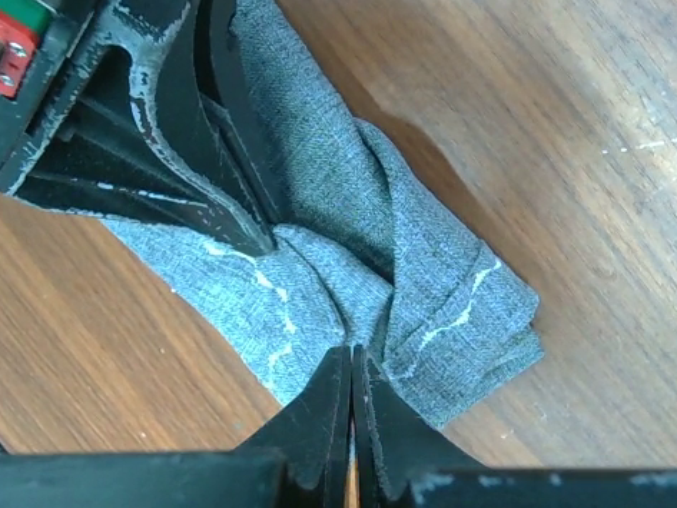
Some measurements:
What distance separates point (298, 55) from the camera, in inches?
Around 7.4 in.

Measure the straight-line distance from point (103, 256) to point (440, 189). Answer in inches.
Around 5.8 in.

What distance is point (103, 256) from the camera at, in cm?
Around 24.6 cm.

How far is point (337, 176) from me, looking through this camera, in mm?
Around 185 mm.

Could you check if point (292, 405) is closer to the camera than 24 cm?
Yes.

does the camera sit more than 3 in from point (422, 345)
Yes.

